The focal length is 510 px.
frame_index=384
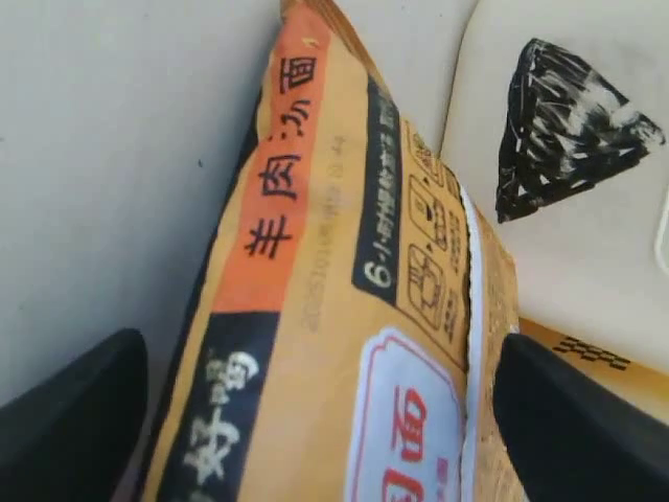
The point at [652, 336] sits 191 millimetres from the camera.
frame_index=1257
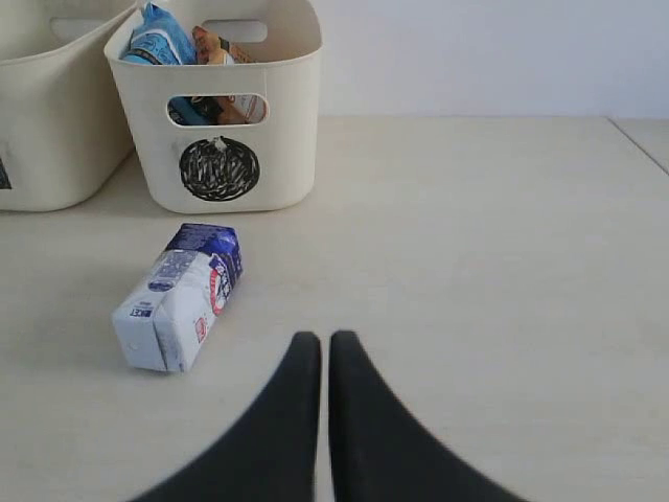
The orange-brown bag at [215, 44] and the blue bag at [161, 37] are 70 millimetres apart.
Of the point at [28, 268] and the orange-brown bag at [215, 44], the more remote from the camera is the orange-brown bag at [215, 44].
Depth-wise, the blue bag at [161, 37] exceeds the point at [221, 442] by 401 millimetres.
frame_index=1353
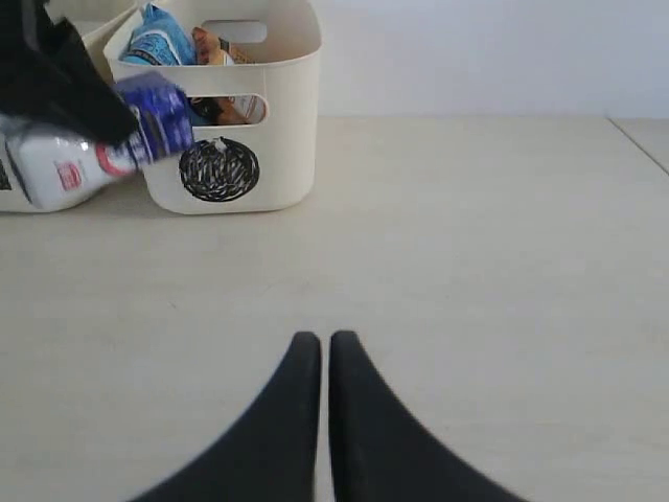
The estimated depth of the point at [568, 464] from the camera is 284 millimetres.
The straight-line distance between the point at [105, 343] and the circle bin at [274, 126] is 209 millimetres.
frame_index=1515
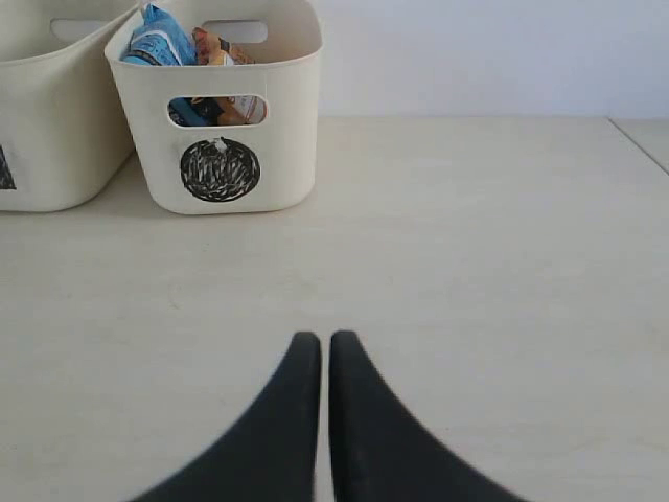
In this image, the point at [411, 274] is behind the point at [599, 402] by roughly 97 millimetres.
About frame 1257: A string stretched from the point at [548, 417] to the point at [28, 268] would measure 394 millimetres.
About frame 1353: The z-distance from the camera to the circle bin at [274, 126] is 427 millimetres.
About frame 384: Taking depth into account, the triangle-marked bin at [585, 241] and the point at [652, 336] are 41 millimetres apart.
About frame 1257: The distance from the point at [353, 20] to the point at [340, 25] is 17 millimetres.
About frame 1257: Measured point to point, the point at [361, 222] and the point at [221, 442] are 405 millimetres apart.
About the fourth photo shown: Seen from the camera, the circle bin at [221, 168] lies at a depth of 446 millimetres.
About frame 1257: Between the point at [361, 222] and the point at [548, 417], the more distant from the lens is the point at [361, 222].
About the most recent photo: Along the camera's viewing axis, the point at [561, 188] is 524 millimetres out.
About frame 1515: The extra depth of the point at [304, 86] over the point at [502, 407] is 106 millimetres.
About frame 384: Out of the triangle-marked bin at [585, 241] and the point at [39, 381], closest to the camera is the point at [39, 381].
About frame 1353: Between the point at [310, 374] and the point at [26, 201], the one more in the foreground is the point at [310, 374].
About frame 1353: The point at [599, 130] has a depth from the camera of 640 millimetres.
